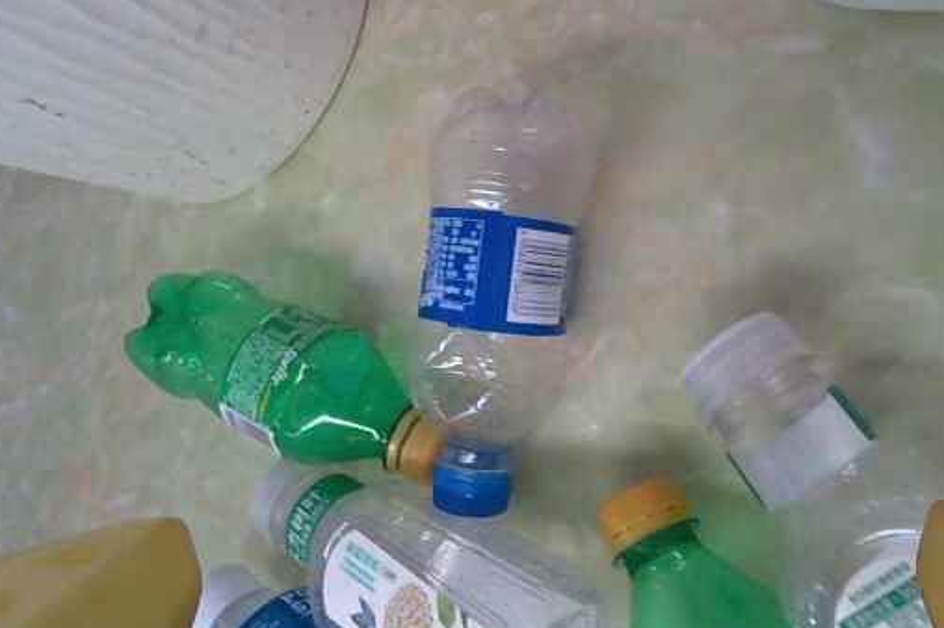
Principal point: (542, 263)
(1) In centimeters, how far is the blue label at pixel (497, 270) from the fingertips along x, y and z, given camera axes x right, y down, z forward? Positive values mean it lies in that axis's positive direction from the fingertips.
Solution: -1.7, -3.4, 16.0
